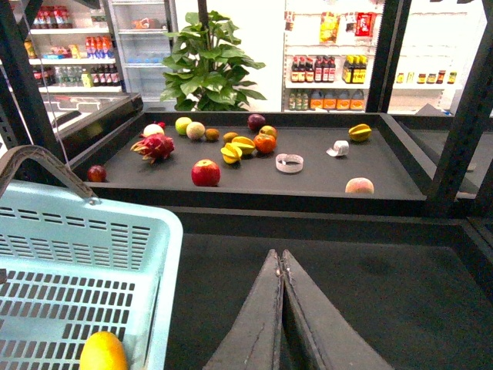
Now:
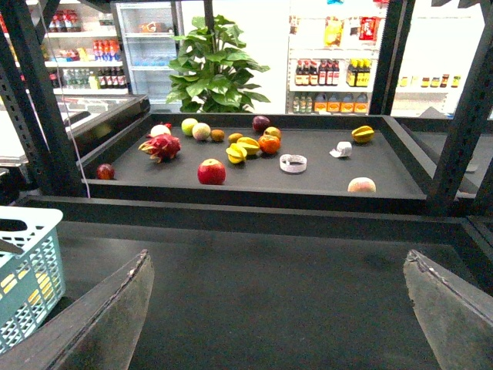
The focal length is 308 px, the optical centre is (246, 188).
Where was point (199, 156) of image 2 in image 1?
[193, 156]
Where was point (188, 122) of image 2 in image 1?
[182, 121]
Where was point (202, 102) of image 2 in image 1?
[197, 100]
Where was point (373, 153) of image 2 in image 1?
[371, 152]
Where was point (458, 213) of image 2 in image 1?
[458, 215]
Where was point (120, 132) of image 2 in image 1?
[112, 132]
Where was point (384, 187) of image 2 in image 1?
[382, 188]
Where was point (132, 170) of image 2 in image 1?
[124, 172]
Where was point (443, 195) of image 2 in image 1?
[443, 196]
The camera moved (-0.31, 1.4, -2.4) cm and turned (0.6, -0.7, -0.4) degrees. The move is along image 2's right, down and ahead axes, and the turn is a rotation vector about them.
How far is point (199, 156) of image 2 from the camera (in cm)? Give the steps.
Same point in image 1: (193, 156)
Lens distortion: small
Corrected for the turn = (193, 156) rotated by (-0.6, 0.7, 0.4) degrees = (197, 159)
Shift in y = 159 - 156 = 3 px, too small to triangulate
Depth: about 120.0 cm
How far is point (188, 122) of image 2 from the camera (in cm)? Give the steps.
Same point in image 1: (182, 121)
Lens distortion: small
Corrected for the turn = (182, 121) rotated by (-0.6, 0.7, 0.4) degrees = (187, 124)
Shift in y = 124 - 122 = 2 px, too small to triangulate
Depth: about 135.8 cm
